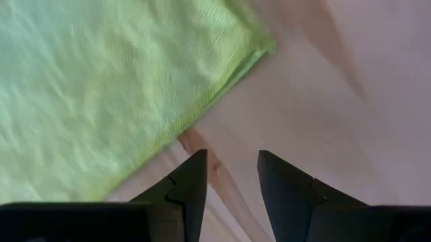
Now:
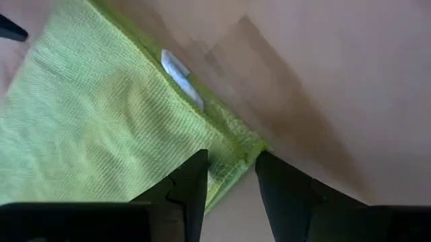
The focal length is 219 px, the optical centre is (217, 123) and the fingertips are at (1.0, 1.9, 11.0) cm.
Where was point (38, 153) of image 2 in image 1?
[50, 39]
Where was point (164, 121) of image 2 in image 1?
[187, 10]
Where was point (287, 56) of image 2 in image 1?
out of view
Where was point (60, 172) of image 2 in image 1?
[75, 60]
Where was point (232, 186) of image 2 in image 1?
[246, 72]
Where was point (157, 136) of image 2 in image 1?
[179, 24]
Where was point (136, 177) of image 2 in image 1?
[157, 65]
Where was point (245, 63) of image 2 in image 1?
out of view
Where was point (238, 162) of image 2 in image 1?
[253, 48]
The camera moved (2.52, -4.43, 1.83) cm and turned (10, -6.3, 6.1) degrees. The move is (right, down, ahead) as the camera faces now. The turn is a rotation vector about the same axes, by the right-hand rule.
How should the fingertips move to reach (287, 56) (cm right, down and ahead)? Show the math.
Match in image 1: out of view, so can't triangulate
Estimated depth ≈ 10.3 cm
Right of the camera = (x - centre x) · depth / focal length = (287 - 217) · 10.3 / 219 = 3.3 cm
Down from the camera = (y - centre y) · depth / focal length = (56 - 123) · 10.3 / 219 = -3.2 cm
Offset = (right, down, depth) - fingertips = (3.3, -3.2, 10.3) - (1.0, 1.9, 11.0) = (2.3, -5.1, -0.7) cm
Would the fingertips close on that exact spot? no
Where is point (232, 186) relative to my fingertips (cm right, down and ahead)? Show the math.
Match in image 1: (246, 72)
Lens distortion: small
Without the rotation = (246, 72) rotated by (-10, 6.3, -6.1) degrees = (266, 106)
Shift in y = 106 - 186 = -80 px
Pixels from centre = 106 - 123 = -17 px
Depth = (focal length · move down - pixels from centre · move ahead) / shift = (219 · (-4.43) - (-17) · 1.83) / (-80) = (-970.17 - (-31.11)) / (-80) = -939.06 / (-80) = 11.7 cm
Right of the camera = (x - centre x) · depth / focal length = (232 - 217) · 11.7 / 219 = 0.8 cm
Down from the camera = (y - centre y) · depth / focal length = (186 - 123) · 11.7 / 219 = 3.4 cm
Offset = (right, down, depth) - fingertips = (0.8, 3.4, 11.7) - (1.0, 1.9, 11.0) = (-0.2, 1.5, 0.7) cm
Would the fingertips close on that exact spot? maybe
